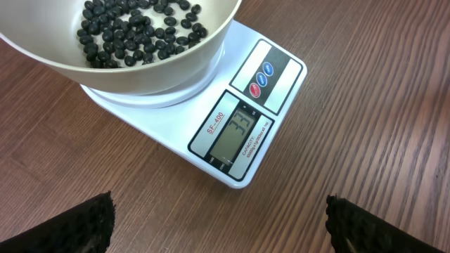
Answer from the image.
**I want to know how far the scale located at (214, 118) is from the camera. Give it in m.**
0.207 metres.

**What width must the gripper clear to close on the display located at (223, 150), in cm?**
2.0 centimetres.

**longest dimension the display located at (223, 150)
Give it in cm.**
5.0 centimetres.

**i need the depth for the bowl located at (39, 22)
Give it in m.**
0.168 metres.

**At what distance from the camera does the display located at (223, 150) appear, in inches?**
7.9 inches.

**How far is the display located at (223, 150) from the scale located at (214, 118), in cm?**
3.0 centimetres.

